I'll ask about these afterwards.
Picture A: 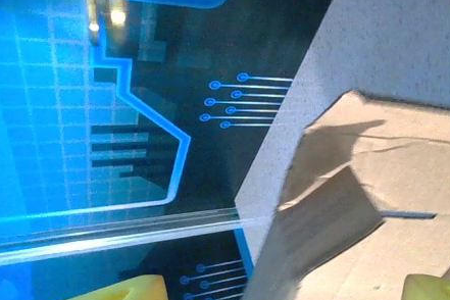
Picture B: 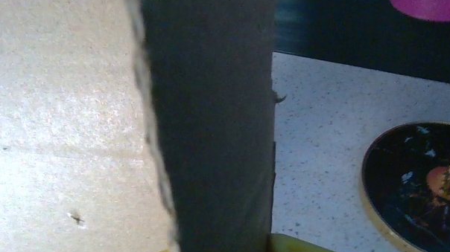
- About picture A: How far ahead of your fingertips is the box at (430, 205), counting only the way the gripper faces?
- Roughly 13.8 cm.
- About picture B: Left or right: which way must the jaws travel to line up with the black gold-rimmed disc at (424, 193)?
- The black gold-rimmed disc at (424, 193)? right.
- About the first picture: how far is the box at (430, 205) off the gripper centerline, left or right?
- About 9.2 cm to the right, I think.
